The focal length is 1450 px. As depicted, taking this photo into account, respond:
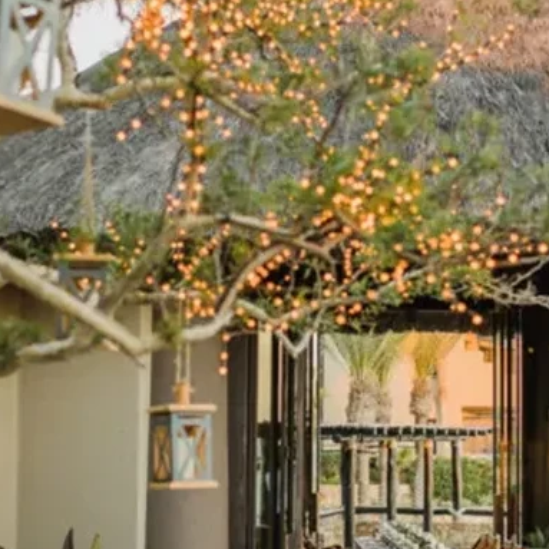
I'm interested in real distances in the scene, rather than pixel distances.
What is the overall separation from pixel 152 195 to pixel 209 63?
3.48 metres

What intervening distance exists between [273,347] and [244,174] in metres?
1.35

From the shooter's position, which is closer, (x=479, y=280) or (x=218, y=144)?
(x=218, y=144)

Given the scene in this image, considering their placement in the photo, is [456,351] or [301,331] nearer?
[301,331]

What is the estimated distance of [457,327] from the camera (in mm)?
15215

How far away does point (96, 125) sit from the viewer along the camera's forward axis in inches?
382

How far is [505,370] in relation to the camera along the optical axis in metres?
14.0

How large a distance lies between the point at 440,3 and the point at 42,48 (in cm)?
675

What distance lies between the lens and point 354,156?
5530mm

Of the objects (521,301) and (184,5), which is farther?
(521,301)

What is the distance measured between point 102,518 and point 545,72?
390 centimetres

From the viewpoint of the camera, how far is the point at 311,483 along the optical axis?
45.9 feet

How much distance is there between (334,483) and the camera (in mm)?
19537

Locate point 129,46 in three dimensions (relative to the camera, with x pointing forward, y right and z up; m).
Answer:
(5.24, -0.52, 0.82)

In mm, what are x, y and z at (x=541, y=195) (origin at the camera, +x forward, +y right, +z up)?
(7620, 1403, 415)

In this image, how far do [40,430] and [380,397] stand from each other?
520 inches

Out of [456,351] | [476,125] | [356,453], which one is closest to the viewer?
[476,125]

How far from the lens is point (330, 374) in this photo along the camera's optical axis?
2389 centimetres

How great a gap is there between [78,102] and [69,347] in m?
0.81

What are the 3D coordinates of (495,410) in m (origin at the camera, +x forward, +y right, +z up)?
(14.28, 2.18, -1.34)

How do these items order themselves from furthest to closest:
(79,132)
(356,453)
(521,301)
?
(356,453) → (79,132) → (521,301)

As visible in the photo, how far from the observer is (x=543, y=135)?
28.2ft

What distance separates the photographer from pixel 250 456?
871cm
